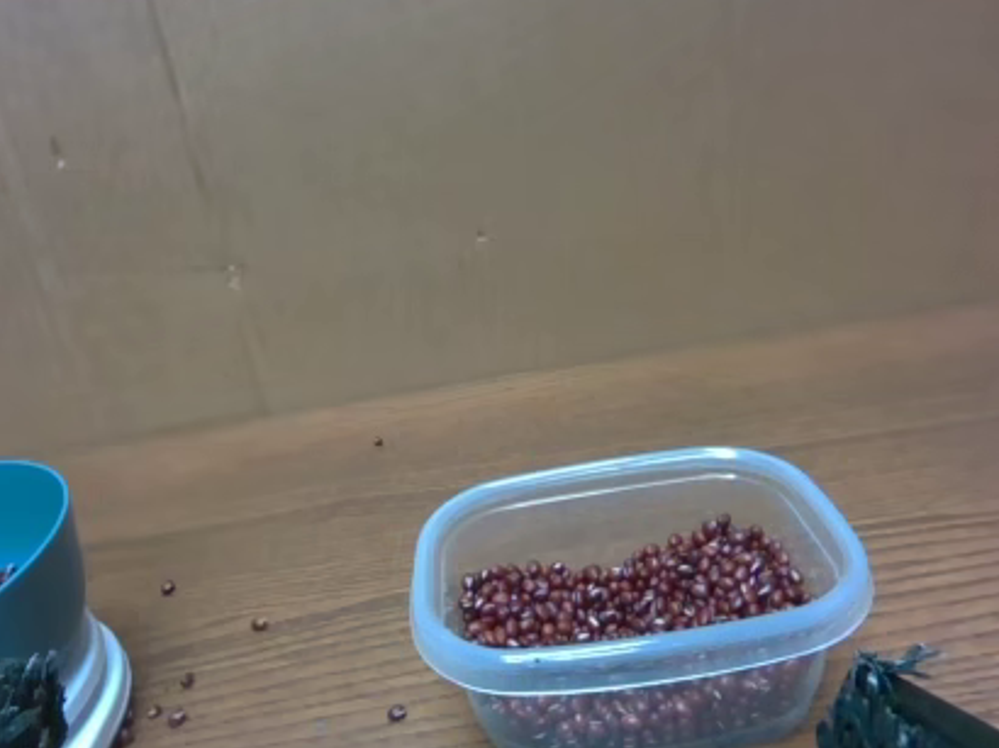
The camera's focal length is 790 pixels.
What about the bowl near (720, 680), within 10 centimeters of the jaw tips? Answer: No
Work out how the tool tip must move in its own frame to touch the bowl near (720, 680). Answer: Right 8.8 centimeters, down 11.8 centimeters, forward 13.0 centimeters
